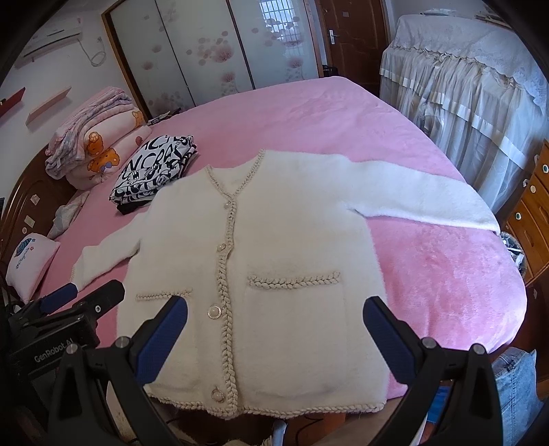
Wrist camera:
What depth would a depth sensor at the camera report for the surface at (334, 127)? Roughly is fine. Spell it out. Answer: sixty-one centimetres
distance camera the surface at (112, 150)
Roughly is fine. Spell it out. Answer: ninety-three centimetres
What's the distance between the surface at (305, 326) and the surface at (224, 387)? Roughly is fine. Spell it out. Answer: fourteen centimetres
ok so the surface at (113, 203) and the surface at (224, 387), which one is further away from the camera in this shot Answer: the surface at (113, 203)
